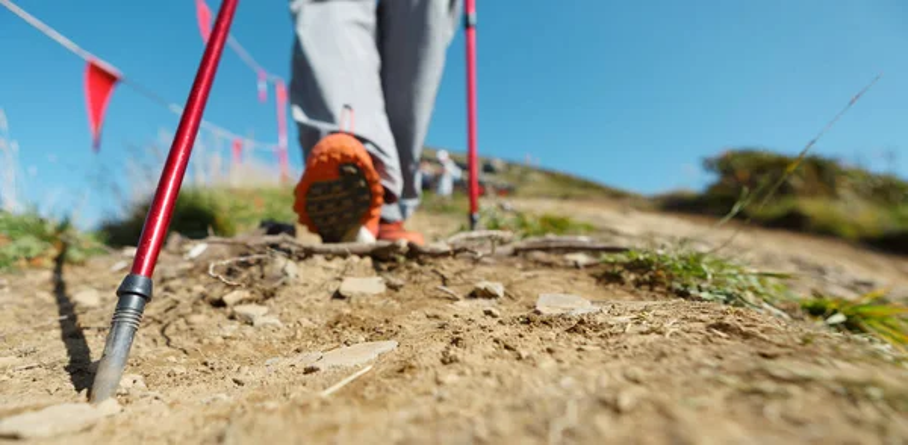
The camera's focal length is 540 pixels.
Taking its longest dimension, the trekking pole tip seen at (120, 335) measures about 85 millimeters.
Of the grass tuft seen at (695, 277) and the stone on ground seen at (354, 354), the more distant from the viewpoint is the grass tuft.
